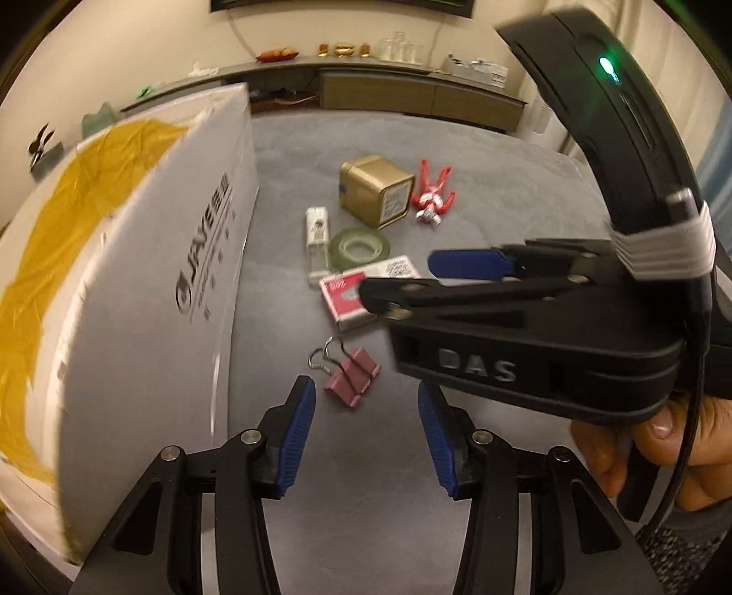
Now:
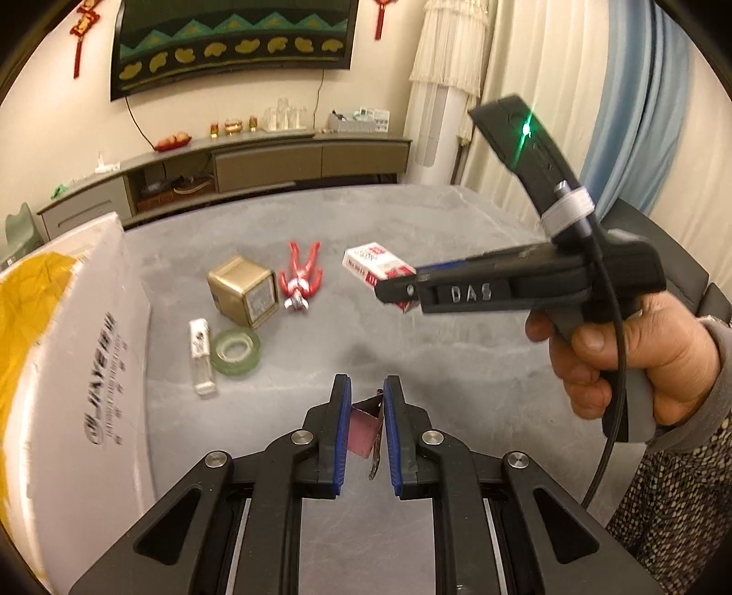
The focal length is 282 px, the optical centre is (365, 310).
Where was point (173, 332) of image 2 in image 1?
[284, 217]
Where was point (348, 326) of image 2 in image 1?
hidden
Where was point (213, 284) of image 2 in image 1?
[346, 175]
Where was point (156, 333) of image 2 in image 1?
[263, 215]
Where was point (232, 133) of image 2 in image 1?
[342, 55]
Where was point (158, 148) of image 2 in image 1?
[261, 58]
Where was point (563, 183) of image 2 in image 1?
moved
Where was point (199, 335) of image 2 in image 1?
[319, 223]
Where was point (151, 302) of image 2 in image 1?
[259, 186]
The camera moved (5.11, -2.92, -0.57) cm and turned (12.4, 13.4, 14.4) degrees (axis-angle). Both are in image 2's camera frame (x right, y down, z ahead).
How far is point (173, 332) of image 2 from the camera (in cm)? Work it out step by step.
In image 1: (284, 217)
Lens distortion: too large to triangulate
Depth ≈ 24.0 cm
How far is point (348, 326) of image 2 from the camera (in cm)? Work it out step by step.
In image 1: hidden, so can't triangulate
Depth ≈ 27.4 cm
